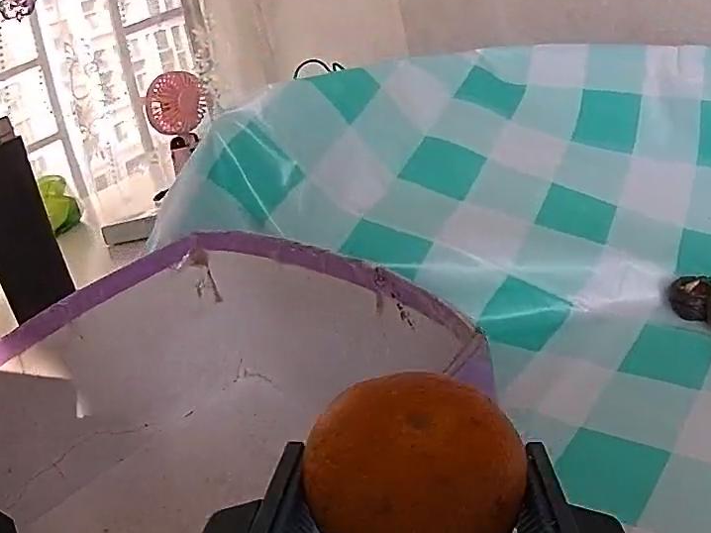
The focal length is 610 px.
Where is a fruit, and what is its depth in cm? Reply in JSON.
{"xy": [413, 465], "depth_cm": 10.0}
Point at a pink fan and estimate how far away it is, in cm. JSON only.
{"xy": [176, 98], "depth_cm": 73.4}
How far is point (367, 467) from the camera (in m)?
0.100
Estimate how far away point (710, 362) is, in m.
0.365
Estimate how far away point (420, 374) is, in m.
0.115
